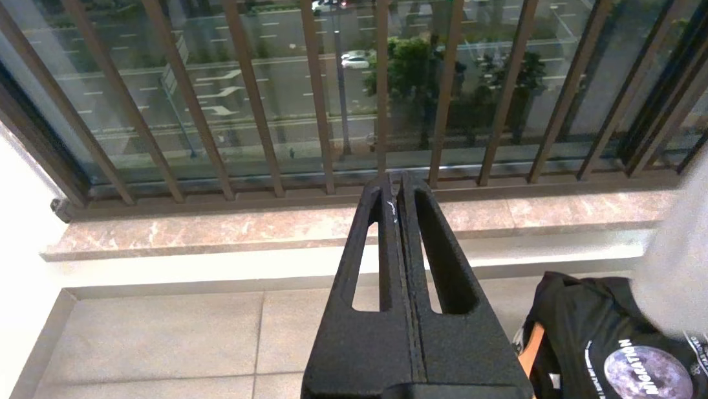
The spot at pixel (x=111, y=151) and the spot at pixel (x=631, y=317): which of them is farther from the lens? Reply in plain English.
That's the spot at pixel (x=111, y=151).
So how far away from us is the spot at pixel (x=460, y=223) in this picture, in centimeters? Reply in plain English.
It's roughly 101.6 centimetres from the lens.
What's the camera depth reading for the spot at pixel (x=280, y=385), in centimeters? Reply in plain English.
Approximately 106.7 centimetres.
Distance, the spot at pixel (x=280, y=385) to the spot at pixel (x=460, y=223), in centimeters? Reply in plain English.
About 60.7 centimetres apart.
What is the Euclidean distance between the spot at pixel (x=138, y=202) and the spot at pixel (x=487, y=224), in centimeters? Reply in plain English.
About 85.1 centimetres apart.
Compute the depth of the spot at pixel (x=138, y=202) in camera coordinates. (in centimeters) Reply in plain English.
Its depth is about 103.0 centimetres.
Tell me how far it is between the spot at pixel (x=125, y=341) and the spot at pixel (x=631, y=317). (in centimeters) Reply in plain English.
That's roughly 122.7 centimetres.
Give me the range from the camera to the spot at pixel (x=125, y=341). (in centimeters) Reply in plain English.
I'd say 115.6 centimetres.
